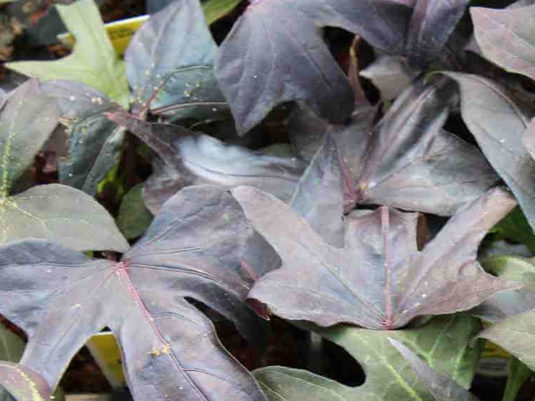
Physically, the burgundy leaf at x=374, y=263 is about 91 mm in length.
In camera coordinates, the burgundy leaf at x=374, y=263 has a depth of 434 mm.
